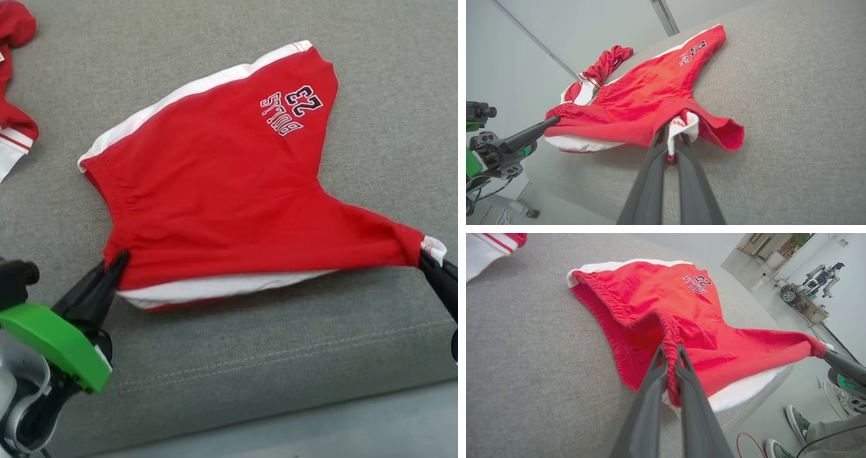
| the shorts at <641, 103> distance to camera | 0.26 meters. |
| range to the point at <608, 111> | 0.26 meters. |
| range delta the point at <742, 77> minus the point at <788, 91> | 0.04 meters. |
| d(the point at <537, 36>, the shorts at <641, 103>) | 1.25 meters. |
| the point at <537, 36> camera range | 1.03 meters. |
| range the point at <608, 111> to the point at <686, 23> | 0.64 meters. |
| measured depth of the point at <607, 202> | 0.25 meters. |
